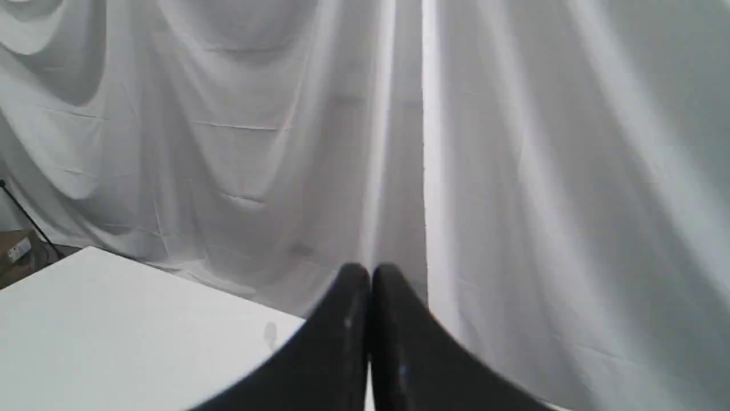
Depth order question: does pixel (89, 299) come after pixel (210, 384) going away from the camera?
yes

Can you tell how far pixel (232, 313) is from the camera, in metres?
0.756 meters

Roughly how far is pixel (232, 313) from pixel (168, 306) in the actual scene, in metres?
0.104 meters

